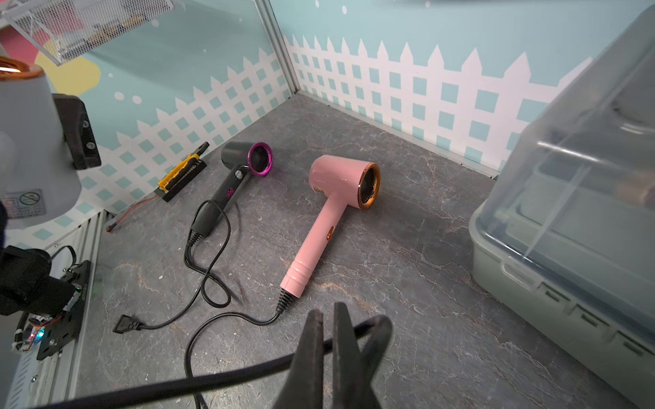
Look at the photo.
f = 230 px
depth reading for pixel (93, 78): 0.57m.
depth to pixel (250, 306): 0.36m.
farther target (the pink hair dryer at (336, 198), pixel (423, 364)): The pink hair dryer at (336, 198).
pixel (250, 306) / the pink hair dryer at (336, 198) distance: 0.21m.
closer one (pixel (591, 270), pixel (294, 114)): Pixel (591, 270).
